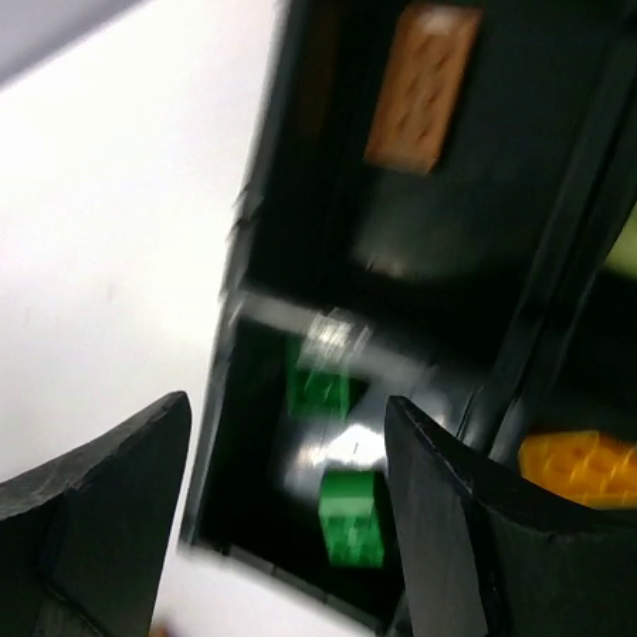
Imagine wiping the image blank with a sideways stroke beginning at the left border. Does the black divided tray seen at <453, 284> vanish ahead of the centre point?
no
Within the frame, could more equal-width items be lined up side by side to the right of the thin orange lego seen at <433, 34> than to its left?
no
